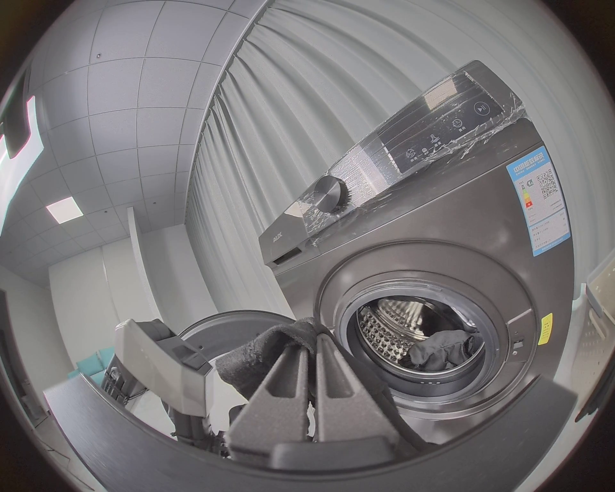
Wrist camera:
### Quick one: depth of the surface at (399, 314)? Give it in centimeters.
56.0 cm

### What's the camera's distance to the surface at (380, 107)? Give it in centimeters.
58.0 cm

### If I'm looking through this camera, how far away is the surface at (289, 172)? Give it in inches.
40.2 in

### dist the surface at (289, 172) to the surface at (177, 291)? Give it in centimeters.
374.9 cm

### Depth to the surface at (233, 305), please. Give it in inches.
99.6 in

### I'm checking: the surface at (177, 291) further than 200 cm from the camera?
yes

